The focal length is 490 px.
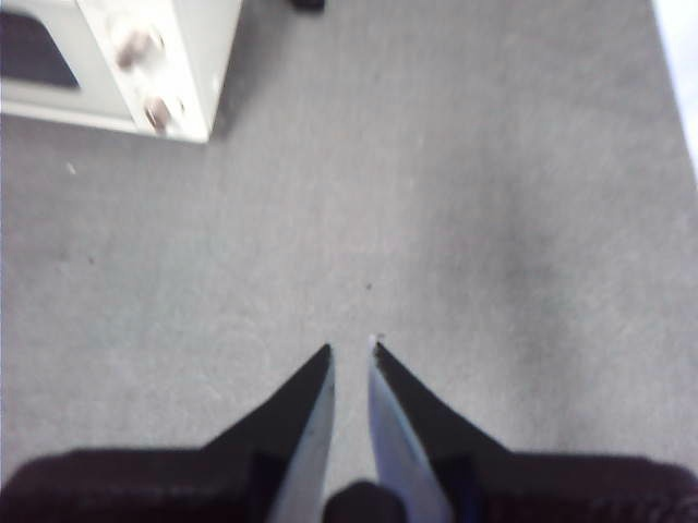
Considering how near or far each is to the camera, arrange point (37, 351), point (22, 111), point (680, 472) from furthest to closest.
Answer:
point (22, 111)
point (37, 351)
point (680, 472)

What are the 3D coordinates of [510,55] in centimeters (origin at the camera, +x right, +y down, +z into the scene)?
(18.1, -24.3, 58.4)

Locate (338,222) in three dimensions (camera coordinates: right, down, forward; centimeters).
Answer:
(-1.9, -3.7, 48.2)

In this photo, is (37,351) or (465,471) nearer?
(465,471)

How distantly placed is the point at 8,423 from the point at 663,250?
63.0 cm

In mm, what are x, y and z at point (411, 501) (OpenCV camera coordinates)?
(10, 43, 88)

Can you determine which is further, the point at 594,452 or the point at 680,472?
the point at 594,452

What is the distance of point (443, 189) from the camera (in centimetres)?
51.1

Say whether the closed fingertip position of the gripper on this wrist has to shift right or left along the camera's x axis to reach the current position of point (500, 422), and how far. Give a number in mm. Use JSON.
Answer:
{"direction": "right", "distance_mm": 127}

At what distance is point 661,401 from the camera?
46.9 centimetres

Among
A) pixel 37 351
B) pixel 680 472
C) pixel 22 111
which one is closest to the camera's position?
pixel 680 472

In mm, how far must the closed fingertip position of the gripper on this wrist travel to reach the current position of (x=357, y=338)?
317

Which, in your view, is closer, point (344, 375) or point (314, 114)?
point (344, 375)

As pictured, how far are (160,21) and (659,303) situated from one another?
0.512m

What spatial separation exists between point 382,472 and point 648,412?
45.2 cm

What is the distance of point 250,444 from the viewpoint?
0.080 meters

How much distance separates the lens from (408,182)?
508mm

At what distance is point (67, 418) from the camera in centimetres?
39.2

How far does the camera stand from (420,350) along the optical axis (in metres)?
0.452

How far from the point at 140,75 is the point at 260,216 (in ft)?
0.509

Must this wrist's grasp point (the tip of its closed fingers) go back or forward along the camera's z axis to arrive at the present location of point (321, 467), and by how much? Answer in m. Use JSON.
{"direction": "back", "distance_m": 0.027}

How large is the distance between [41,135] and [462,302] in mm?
429

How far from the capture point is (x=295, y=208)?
0.480 meters

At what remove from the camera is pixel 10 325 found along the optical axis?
40.7 cm

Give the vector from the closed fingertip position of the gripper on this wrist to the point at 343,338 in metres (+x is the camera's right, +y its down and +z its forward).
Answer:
(-0.013, 0.045, 0.312)

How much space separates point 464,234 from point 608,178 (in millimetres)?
187

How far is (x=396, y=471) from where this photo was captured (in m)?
0.098
